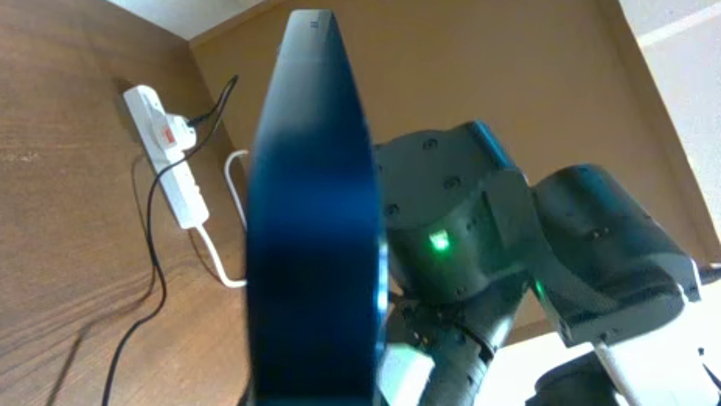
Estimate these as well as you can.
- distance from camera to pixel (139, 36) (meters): 0.778
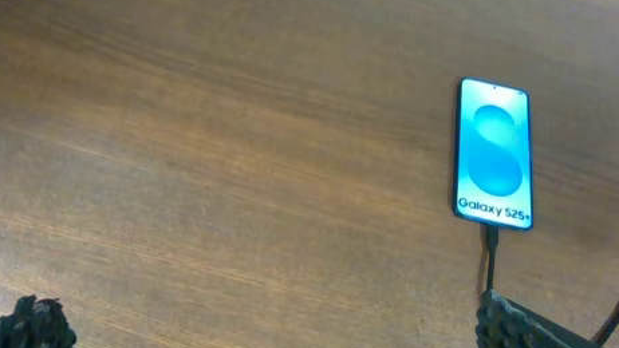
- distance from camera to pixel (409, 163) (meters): 0.430
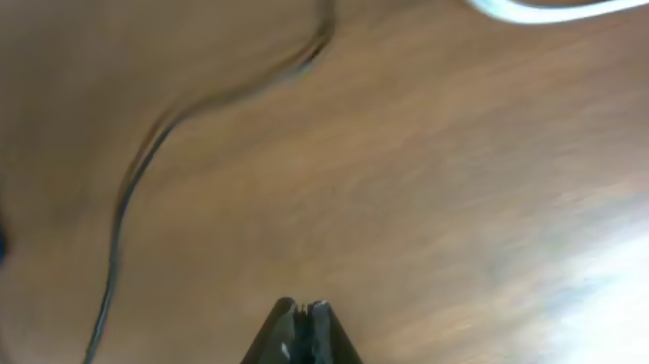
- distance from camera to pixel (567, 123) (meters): 0.341
